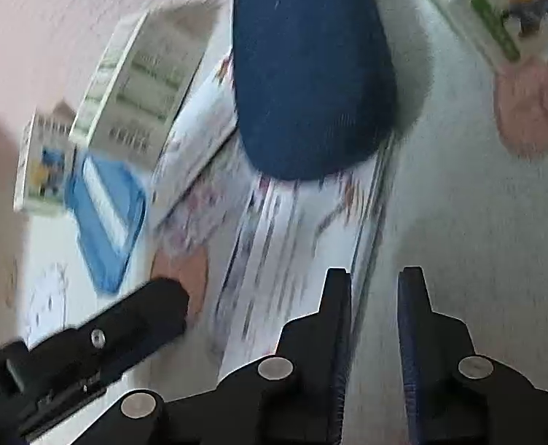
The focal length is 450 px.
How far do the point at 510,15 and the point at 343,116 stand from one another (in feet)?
0.21

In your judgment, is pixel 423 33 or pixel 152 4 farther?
pixel 152 4

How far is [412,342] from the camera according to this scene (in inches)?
3.38

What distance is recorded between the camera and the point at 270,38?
163 millimetres

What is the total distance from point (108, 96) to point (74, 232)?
0.517 ft

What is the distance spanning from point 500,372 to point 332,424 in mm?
32

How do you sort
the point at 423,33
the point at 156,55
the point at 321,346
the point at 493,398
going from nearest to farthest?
the point at 493,398 → the point at 321,346 → the point at 423,33 → the point at 156,55

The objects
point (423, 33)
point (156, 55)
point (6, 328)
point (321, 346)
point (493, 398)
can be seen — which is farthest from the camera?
point (6, 328)

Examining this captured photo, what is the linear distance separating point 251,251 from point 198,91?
0.367ft

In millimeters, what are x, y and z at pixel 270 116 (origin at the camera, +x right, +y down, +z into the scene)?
(-2, -38, 159)

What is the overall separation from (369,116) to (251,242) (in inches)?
2.90

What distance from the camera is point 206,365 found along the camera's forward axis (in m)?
0.19

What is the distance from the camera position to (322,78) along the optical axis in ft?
0.48

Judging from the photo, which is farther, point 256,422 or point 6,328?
point 6,328

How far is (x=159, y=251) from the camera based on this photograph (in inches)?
9.34

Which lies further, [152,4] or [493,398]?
[152,4]

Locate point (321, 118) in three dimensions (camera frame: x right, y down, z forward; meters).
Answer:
(0.016, -0.035, 0.147)

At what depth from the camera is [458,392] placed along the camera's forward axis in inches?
2.88

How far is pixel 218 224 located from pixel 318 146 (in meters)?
0.07

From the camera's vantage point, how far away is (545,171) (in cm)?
10.7

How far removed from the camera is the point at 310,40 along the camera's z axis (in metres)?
0.15

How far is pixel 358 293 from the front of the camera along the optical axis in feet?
0.47

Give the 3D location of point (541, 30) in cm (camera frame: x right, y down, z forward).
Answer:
(7.8, -5.6, 10.6)
